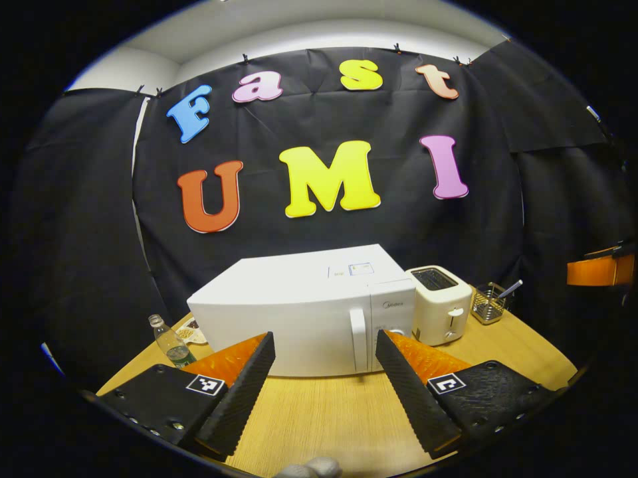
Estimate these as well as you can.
| farther-by the spot at pixel 312,127 vs the spot at pixel 272,379 | 326 millimeters |
| the spot at pixel 232,248 depth value | 753 millimeters |
| depth to the spot at pixel 446,140 | 630 millimeters |
